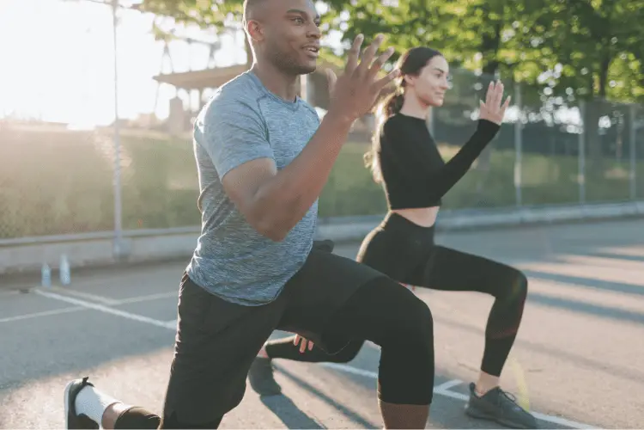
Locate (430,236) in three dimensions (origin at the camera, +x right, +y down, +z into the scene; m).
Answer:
(0.57, 0.11, 3.91)

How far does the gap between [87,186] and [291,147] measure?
8956 millimetres

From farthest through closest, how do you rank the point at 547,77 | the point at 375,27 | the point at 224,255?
the point at 547,77
the point at 375,27
the point at 224,255

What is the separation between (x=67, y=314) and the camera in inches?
266

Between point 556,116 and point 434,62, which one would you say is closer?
point 434,62

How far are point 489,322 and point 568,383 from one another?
3.33 ft

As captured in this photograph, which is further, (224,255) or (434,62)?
(434,62)

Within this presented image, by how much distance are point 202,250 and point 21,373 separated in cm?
284

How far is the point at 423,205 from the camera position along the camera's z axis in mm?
3812

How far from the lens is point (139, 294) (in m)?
7.83

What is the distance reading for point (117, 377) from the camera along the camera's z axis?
4582 millimetres

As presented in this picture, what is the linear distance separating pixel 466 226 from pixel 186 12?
7516mm

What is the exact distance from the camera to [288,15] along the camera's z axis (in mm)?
2311

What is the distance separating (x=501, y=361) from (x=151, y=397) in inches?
75.7

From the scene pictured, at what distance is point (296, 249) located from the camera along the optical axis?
2.47 meters

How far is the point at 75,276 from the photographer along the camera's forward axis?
9.38 m

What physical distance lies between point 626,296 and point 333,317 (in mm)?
5912

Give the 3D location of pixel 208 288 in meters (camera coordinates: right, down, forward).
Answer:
(-0.37, 0.24, 2.41)

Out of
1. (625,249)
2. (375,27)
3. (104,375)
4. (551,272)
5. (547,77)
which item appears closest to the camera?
(104,375)

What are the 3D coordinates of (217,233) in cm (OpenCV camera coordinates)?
(-33, 6, 237)

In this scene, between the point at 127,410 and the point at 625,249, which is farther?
the point at 625,249

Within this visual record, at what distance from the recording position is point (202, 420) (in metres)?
2.35

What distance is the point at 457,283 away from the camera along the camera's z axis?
3830mm
